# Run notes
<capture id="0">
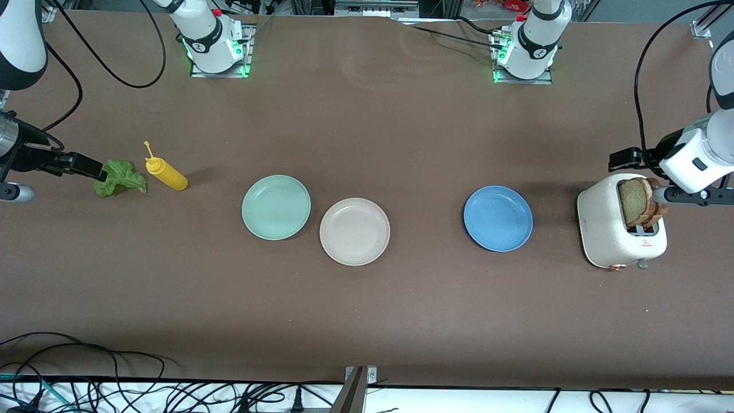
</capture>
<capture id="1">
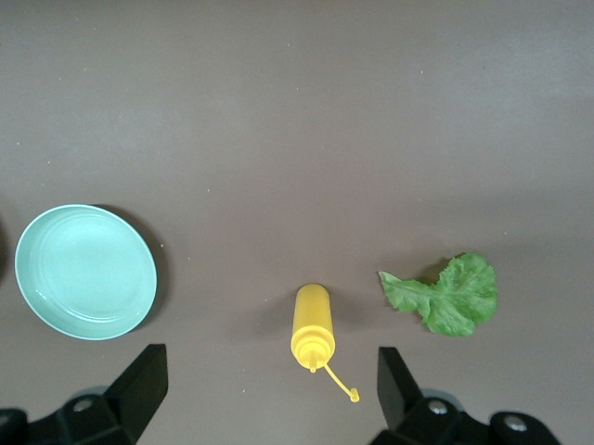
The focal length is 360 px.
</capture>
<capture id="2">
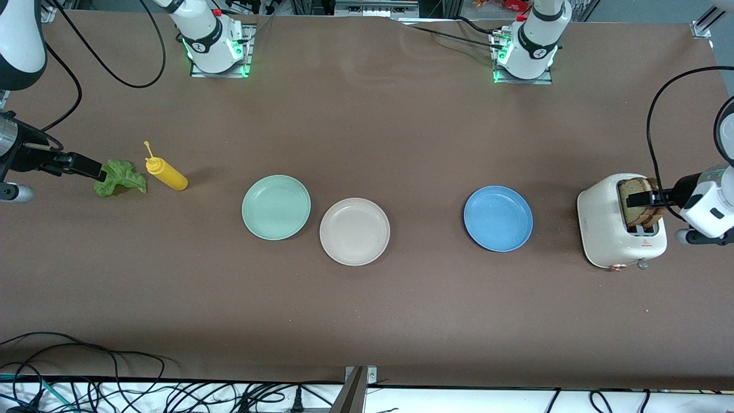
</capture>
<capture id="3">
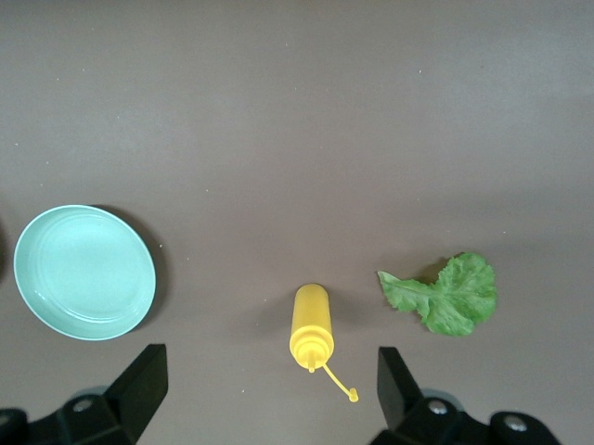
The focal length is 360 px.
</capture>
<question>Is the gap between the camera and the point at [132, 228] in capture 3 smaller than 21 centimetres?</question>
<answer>no</answer>
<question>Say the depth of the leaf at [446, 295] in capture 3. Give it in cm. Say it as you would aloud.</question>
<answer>fifty centimetres</answer>
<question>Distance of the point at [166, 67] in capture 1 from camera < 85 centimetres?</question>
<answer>yes</answer>
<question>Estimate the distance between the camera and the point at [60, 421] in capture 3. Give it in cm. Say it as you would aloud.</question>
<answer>ten centimetres</answer>
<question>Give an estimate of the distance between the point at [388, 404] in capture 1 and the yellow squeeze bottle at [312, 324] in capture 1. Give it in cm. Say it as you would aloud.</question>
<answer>twenty-six centimetres</answer>
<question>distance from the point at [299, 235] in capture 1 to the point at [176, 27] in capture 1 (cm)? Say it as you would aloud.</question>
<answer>thirty-one centimetres</answer>
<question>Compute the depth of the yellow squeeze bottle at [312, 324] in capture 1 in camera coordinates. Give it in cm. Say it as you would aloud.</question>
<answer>thirty-nine centimetres</answer>
